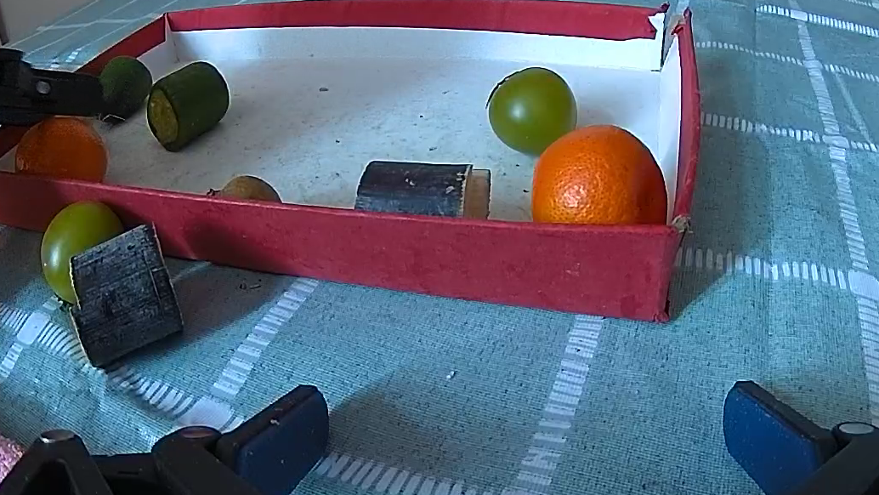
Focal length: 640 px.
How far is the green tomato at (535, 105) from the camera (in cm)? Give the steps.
Physical size ≈ 3.5 cm
Endpoints: (495, 136), (566, 82)
Apparent size = √((566 − 495)² + (136 − 82)²) = 89 px
Depth = focal length × physical size ÷ apparent size = 640 × 3.5 ÷ 89 = 25.2 cm
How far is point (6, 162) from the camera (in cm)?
23.4
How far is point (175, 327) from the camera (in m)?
0.168
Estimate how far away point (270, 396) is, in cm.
16.1
